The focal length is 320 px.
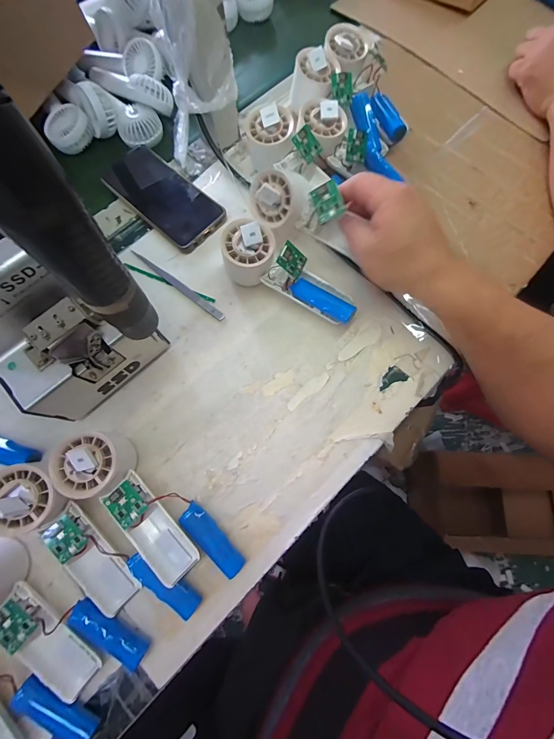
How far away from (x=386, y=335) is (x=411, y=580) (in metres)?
0.301

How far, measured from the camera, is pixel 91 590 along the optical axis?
0.286 meters

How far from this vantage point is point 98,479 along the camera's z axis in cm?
27.8

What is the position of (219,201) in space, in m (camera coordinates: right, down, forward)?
(-0.075, -0.221, 0.418)

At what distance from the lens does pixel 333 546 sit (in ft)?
1.272

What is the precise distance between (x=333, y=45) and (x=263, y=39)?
0.196 meters

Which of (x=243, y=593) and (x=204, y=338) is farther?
(x=204, y=338)

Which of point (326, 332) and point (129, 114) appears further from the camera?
point (129, 114)

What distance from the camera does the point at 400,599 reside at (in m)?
0.359

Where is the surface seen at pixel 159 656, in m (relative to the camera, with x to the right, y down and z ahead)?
(-0.106, 0.261, 0.290)

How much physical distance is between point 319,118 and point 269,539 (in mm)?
468

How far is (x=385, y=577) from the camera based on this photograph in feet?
1.265

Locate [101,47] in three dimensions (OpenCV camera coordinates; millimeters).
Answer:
(-262, -480, 475)

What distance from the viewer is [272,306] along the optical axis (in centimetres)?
37.5

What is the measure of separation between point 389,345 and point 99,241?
294 millimetres

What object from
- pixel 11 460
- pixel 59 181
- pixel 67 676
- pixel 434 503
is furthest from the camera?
pixel 434 503

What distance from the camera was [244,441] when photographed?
33.4cm

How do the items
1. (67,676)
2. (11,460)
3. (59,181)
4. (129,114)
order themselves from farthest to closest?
(129,114), (11,460), (67,676), (59,181)

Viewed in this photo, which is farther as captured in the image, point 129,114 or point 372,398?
point 129,114

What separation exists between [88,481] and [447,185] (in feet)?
1.753

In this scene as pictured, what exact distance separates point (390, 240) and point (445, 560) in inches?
17.16

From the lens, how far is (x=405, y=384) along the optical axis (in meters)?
0.350

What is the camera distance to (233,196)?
422 millimetres
